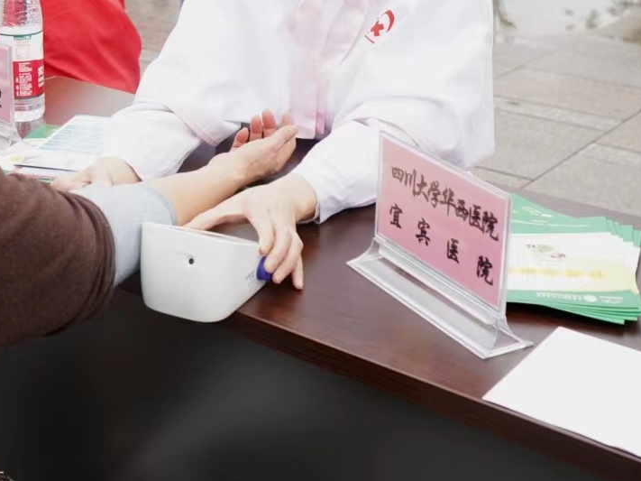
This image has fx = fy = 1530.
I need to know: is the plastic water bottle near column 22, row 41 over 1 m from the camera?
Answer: Yes
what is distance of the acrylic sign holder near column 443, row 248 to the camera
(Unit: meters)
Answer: 1.48
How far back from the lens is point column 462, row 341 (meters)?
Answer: 1.43
